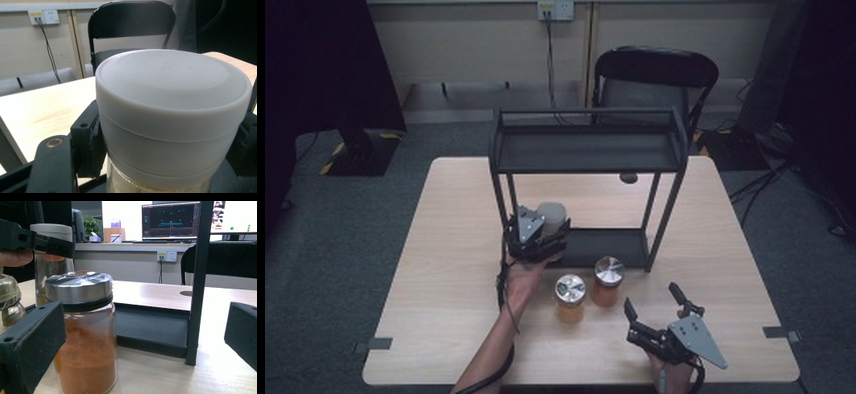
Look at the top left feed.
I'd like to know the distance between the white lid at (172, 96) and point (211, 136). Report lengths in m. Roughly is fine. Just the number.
0.02
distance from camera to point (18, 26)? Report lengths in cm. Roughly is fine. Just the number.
126
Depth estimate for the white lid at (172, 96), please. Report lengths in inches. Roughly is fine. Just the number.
2
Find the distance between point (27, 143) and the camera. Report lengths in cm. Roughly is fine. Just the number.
31
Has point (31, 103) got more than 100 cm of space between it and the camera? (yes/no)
No
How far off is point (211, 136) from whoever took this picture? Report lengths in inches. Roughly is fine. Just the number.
2
